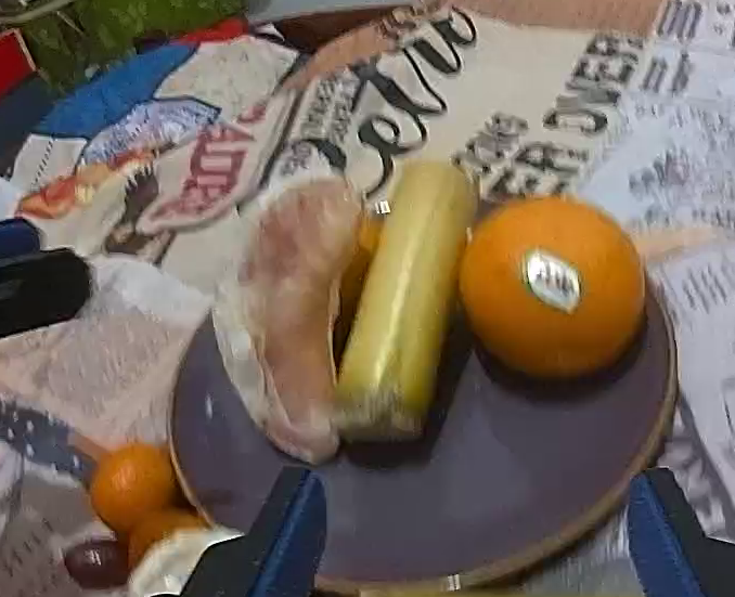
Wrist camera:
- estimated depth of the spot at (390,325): 22.8 centimeters
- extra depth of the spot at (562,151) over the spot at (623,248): 16.0 centimeters
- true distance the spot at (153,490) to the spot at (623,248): 18.4 centimeters
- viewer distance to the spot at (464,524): 20.2 centimeters
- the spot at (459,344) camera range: 26.7 centimeters
